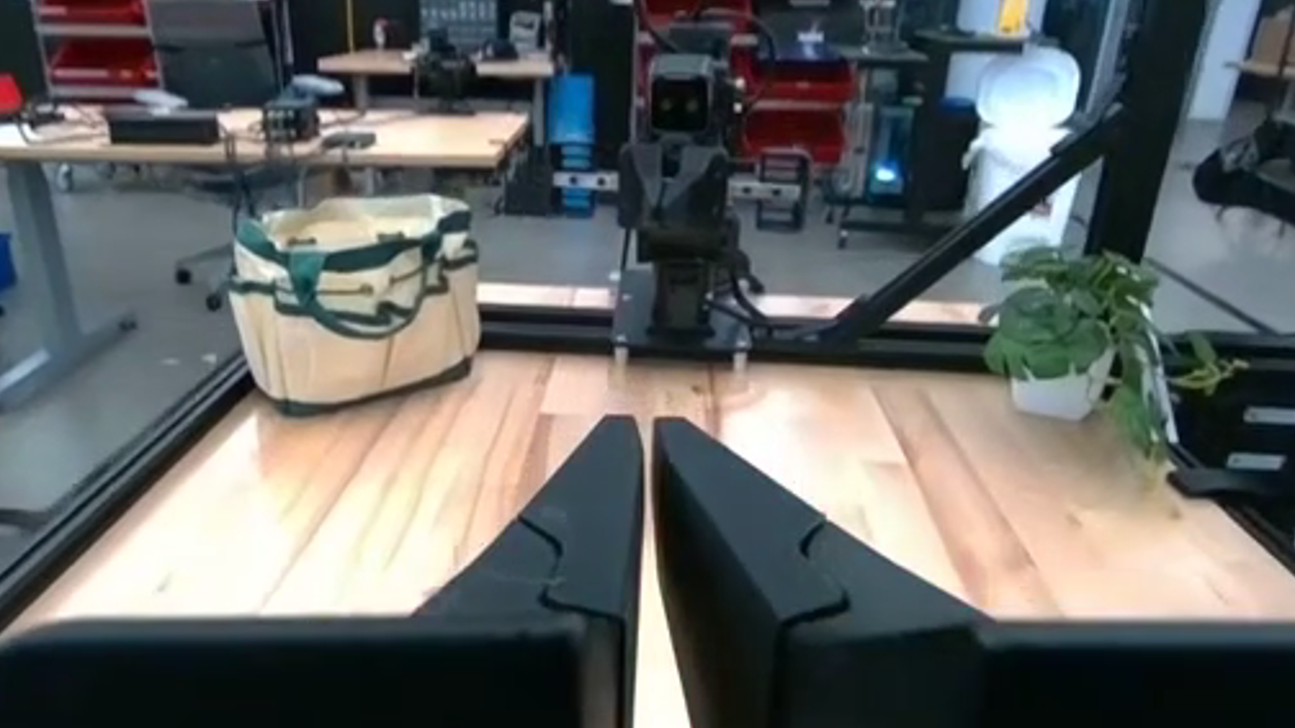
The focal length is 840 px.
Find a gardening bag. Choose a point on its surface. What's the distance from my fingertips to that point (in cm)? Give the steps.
Where the fingertips would meet: at (650, 461), depth ≈ 11.0 cm
Gardening bag: at (351, 284), depth ≈ 61.7 cm
Ahead = object depth − fingertip depth = 61.7 − 11.0 = 50.7 cm
Right of the fingertips ≈ -17.4 cm
Down from the fingertips ≈ -4.3 cm
Straight-line distance = √(ahead² + right² + down²) = √(50.7² + (-17.4)² + (-4.3)²) = 53.8 cm
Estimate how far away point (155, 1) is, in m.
3.19
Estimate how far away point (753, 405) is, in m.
0.70
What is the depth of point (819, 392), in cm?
71.8
